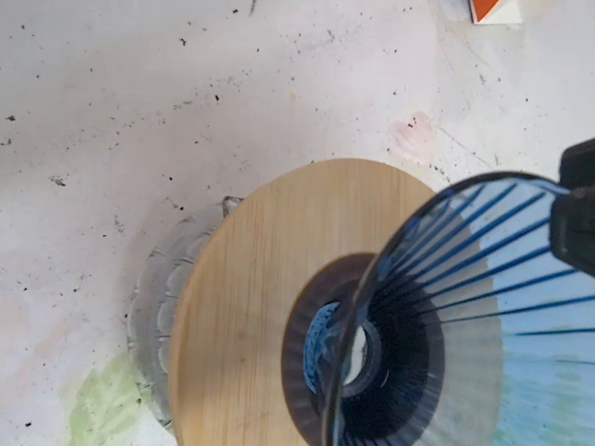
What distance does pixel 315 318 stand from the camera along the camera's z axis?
14.6 cm

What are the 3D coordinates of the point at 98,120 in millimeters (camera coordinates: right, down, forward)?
(-92, -44, 229)

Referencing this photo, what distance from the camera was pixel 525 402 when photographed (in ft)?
0.462

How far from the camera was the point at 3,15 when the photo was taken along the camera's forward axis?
0.217 m

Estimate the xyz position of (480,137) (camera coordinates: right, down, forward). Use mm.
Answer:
(128, -56, 337)

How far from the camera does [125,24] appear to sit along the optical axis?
23.9cm

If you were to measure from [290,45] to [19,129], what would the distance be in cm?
14.3

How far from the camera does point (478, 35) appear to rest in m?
0.346

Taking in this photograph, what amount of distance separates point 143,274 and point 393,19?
0.213 meters

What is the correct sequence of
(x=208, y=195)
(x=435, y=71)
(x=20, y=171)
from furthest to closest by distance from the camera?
(x=435, y=71), (x=208, y=195), (x=20, y=171)

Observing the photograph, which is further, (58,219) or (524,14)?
(524,14)

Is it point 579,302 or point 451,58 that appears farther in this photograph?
point 451,58

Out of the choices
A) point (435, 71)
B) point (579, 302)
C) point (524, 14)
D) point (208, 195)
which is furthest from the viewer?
point (524, 14)

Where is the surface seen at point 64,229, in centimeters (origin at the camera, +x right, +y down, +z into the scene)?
(-10.2, 0.2, 21.8)

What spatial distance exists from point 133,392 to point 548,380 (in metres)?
0.172

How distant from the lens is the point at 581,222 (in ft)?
0.343

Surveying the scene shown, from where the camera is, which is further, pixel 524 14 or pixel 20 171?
pixel 524 14

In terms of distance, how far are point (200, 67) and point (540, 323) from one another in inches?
7.65

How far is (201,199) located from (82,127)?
6.1 centimetres

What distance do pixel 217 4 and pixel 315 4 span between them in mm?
61

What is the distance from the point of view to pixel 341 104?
0.289m

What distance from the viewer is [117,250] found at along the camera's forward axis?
227mm

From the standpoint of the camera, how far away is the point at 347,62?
294 mm
